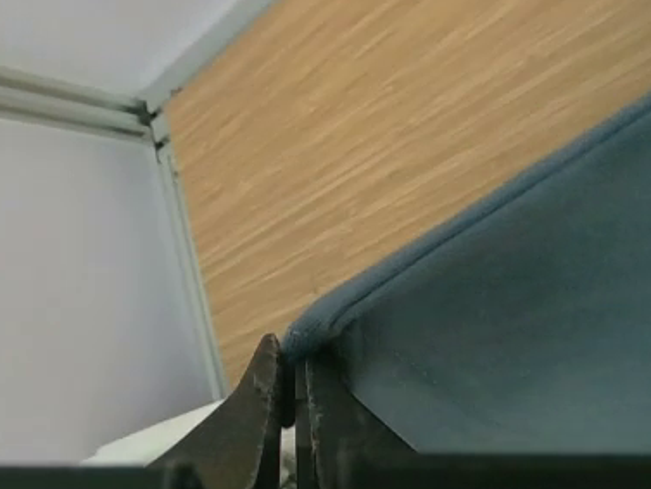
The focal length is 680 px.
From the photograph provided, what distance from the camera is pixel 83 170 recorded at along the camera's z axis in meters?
0.567

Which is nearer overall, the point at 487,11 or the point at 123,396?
the point at 487,11

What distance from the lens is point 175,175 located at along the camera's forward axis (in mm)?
568

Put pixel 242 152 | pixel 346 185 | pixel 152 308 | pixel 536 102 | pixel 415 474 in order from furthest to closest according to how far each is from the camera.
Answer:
pixel 152 308, pixel 242 152, pixel 346 185, pixel 536 102, pixel 415 474

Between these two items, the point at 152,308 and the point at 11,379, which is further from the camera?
the point at 152,308

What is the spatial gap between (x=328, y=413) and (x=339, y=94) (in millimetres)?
357

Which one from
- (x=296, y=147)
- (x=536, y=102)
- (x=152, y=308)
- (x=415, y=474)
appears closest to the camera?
(x=415, y=474)

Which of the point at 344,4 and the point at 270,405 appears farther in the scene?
the point at 344,4

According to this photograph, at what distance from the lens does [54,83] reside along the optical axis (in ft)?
1.804

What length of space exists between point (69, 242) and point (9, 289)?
0.216 ft

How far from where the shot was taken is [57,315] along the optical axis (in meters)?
0.502

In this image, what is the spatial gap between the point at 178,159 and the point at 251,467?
1.599 feet

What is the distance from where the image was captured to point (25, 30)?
1.607 ft

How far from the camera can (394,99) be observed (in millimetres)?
407

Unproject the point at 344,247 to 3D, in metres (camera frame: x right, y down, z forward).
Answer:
(0.012, 0.002, 0.428)

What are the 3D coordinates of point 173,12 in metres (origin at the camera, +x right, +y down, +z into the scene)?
(-0.116, -0.176, 0.519)

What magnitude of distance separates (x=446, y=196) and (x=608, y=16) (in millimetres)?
118

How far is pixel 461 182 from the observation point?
374mm

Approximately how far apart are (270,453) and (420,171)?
321 millimetres

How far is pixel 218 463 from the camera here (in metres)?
0.080

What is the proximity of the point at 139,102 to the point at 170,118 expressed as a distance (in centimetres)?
7.0

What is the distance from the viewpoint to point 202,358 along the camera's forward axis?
52.3 centimetres

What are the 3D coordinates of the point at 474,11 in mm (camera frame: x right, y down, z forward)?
(81, -127, 374)
